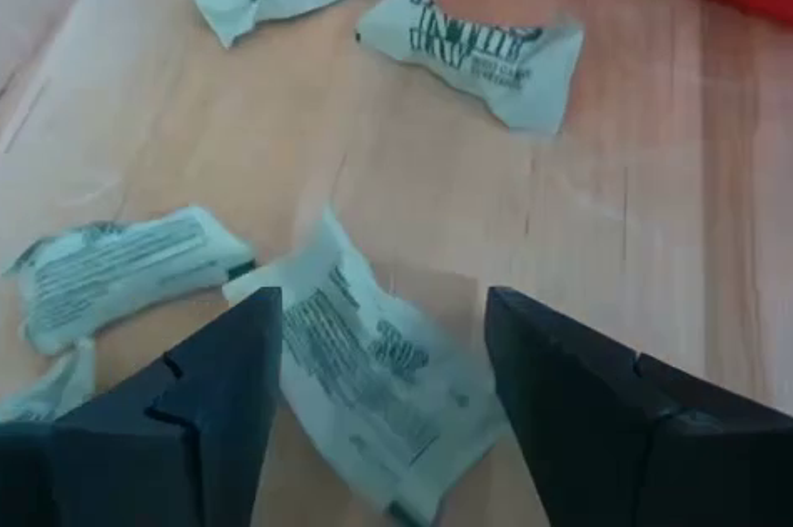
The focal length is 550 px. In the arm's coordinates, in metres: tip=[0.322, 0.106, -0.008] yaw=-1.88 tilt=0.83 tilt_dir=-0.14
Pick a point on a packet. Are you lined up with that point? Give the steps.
Packet: at (503, 62)
Spot straight below the gripper: (399, 317)
Offset right in the picture ~ 0.027 m
Offset up in the picture ~ 0.057 m
Picture right, in the arm's axes = (cos(yaw), sin(yaw)) = (cos(-1.88), sin(-1.88)) = (-0.304, -0.953)
Picture up, in the arm's axes = (-sin(yaw), cos(yaw)) = (0.953, -0.304)
Move = offset right * picture right + offset up * picture up = 0.027 * (-0.304, -0.953) + 0.057 * (0.953, -0.304) = (0.046, -0.043) m
New position = tip + move = (0.322, 0.106) + (0.046, -0.043) = (0.368, 0.063) m
Distance to move = sqrt(0.046**2 + (-0.043)**2) = 0.063 m
Lined up (within 0.02 m)? 0.063 >= 0.02, so no
